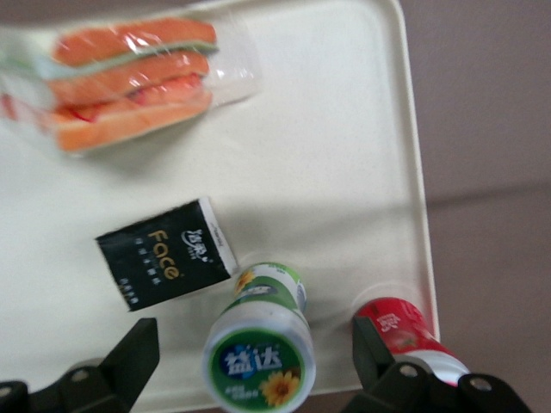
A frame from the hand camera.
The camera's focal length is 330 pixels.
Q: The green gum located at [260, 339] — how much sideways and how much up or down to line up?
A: 0.1 cm right; 0.5 cm down
